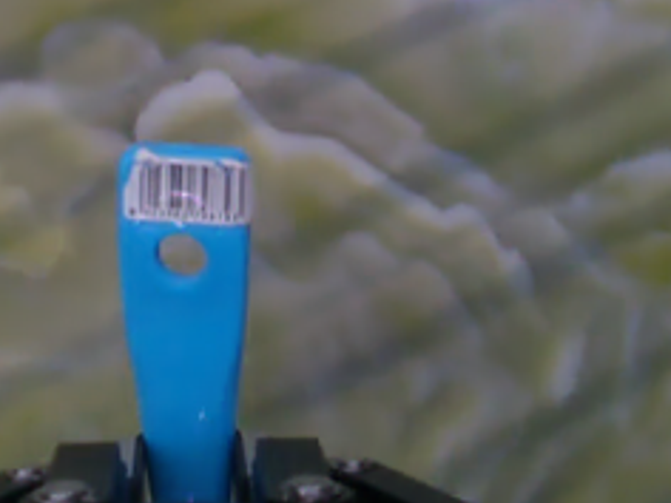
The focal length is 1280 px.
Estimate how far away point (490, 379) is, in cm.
37.1
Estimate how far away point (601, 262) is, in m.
0.376
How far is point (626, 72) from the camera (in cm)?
37.8
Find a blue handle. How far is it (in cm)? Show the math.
Position in the image: (183, 183)
Edge pixels: (126, 323), (243, 323)
Span in the image = 243 - 126 = 117 px
Physical span ~ 1.5 cm
Distance from the camera = focal length * physical span / span in the image = 1280 * 1.5 / 117 = 16.4 cm
